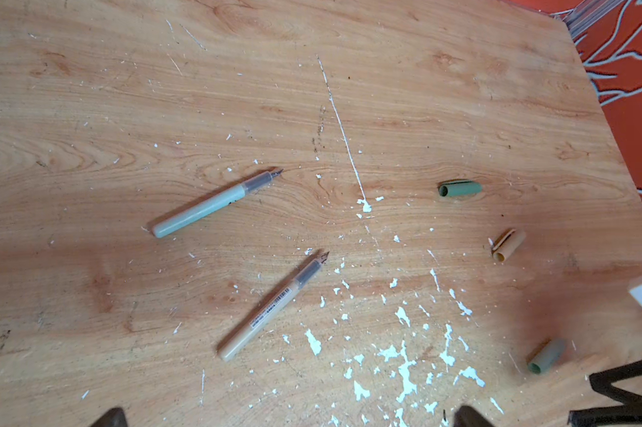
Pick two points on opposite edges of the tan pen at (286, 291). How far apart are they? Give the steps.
Real size ≈ 12.6 cm
Edges: (220, 356), (328, 251)
Size in the image = √((328 − 220)² + (356 − 251)²) = 151 px
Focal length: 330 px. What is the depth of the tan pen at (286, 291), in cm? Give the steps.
Depth = focal length × real size / size in the image = 330 × 12.6 / 151 = 27.5 cm
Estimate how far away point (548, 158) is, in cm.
48.4
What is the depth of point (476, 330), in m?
0.343
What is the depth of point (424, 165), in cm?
38.7
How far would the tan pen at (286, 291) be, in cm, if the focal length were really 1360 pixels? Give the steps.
Depth = focal length × real size / size in the image = 1360 × 12.6 / 151 = 113.5 cm
